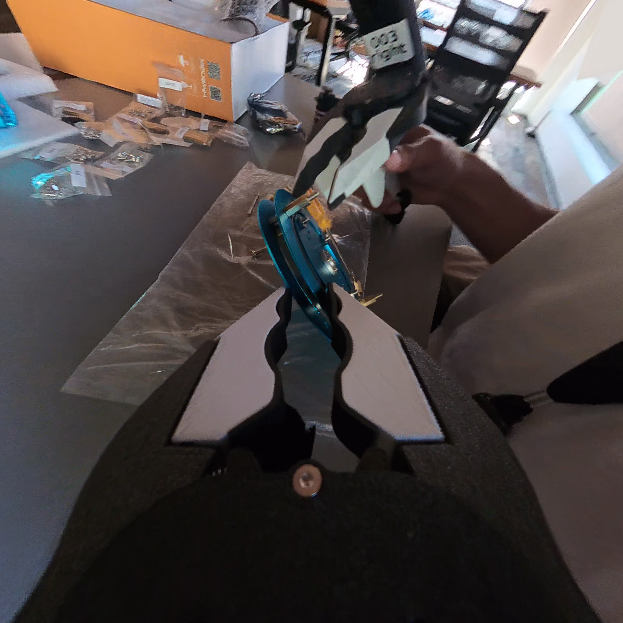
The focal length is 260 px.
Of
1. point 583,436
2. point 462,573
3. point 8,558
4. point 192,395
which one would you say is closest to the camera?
point 462,573

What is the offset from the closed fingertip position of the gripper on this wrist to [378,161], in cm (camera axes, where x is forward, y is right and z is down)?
(4.7, 5.1, -10.0)

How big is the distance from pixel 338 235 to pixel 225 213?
0.125 metres

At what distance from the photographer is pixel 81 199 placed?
0.244 m

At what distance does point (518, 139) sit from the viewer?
3604mm

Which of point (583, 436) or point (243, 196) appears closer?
point (583, 436)

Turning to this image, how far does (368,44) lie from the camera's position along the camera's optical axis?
0.229 m

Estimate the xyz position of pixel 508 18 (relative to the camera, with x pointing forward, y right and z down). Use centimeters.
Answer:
(138.9, 105.0, -155.7)

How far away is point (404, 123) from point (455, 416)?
217 millimetres

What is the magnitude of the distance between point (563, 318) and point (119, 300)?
31.5 cm

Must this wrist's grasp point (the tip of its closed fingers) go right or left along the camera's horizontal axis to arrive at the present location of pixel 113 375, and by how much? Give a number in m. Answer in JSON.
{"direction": "left", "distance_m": 0.125}

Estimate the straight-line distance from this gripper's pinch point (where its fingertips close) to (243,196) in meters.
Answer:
0.204

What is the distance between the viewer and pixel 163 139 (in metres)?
0.320

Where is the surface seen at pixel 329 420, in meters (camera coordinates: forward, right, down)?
(0.177, 0.012, 0.074)

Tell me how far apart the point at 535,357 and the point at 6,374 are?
336 mm

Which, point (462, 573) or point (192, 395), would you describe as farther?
point (192, 395)

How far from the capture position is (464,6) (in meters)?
1.426

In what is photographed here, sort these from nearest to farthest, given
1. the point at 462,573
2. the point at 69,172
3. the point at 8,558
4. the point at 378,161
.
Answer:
the point at 462,573
the point at 8,558
the point at 378,161
the point at 69,172

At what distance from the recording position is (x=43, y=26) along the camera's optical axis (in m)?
0.340

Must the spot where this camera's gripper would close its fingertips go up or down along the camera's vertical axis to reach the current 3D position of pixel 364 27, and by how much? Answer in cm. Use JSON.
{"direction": "up", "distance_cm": 22.1}

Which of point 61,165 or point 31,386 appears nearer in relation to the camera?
point 31,386

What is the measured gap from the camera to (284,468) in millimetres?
156

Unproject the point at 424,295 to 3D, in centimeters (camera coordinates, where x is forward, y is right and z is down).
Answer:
(27.1, 11.7, -1.7)

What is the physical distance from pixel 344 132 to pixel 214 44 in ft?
0.830

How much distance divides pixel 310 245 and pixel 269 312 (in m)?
0.059

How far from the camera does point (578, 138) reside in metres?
2.890

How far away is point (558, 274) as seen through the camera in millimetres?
194
